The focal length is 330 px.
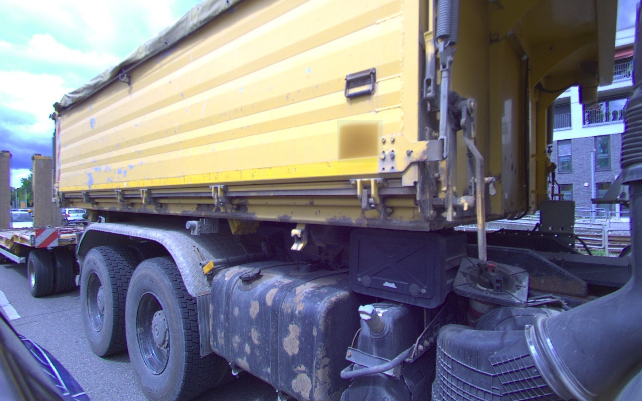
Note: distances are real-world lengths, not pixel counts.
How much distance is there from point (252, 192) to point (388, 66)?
790 millimetres

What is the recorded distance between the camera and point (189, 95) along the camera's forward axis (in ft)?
5.49

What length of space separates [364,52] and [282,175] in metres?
0.63

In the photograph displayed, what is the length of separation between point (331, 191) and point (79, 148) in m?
3.28

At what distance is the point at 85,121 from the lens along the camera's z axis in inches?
128

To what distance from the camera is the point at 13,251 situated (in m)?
7.56

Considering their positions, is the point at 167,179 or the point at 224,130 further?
the point at 167,179

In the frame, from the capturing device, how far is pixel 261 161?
1.87 m

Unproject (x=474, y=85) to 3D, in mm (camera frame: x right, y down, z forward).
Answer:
(605, -422, 1268)

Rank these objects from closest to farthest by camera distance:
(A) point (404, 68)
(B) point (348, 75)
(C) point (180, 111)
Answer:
(A) point (404, 68) < (B) point (348, 75) < (C) point (180, 111)

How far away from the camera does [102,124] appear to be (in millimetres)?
2938

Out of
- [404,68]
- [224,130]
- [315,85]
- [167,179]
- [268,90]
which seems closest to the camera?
[404,68]

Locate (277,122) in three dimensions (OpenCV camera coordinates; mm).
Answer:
(-216, -415, 1862)

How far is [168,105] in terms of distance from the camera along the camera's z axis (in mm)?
1922

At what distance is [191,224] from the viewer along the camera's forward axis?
9.02 feet

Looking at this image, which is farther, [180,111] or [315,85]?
[180,111]

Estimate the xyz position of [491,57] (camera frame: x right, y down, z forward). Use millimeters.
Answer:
(652, -511, 1239)

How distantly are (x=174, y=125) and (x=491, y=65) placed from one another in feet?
5.29

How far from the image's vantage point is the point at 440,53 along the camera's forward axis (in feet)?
3.42

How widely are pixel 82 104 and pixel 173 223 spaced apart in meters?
1.63

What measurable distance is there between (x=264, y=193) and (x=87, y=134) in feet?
8.73

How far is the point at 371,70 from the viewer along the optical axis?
1.15 metres

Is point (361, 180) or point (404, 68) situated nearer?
point (404, 68)
